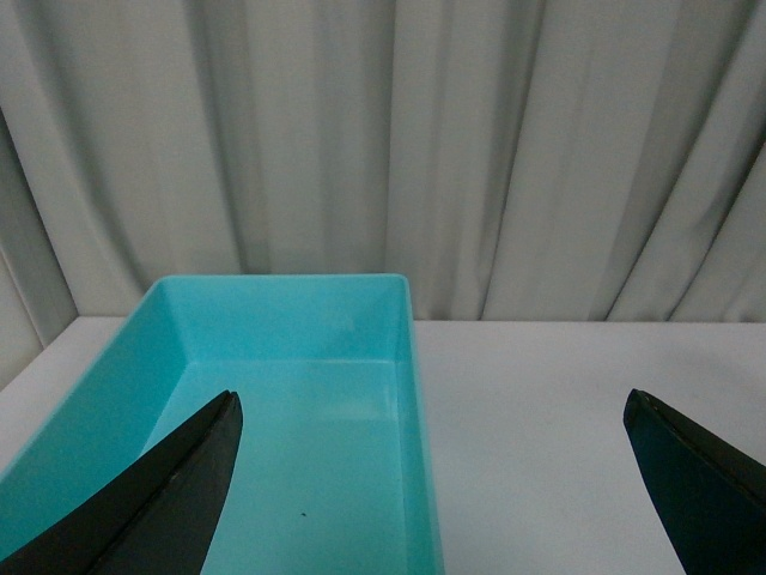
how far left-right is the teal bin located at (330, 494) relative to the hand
Left by 4.9 cm.

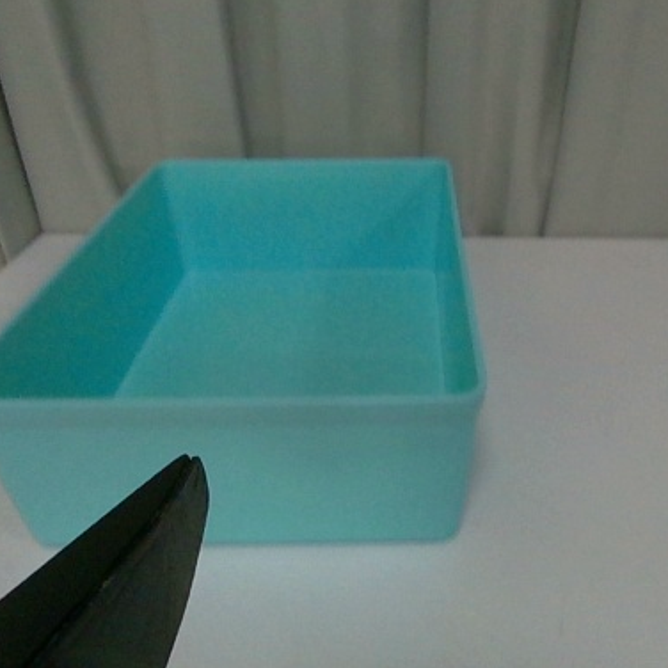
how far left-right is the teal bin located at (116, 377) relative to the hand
Left by 21.4 cm.

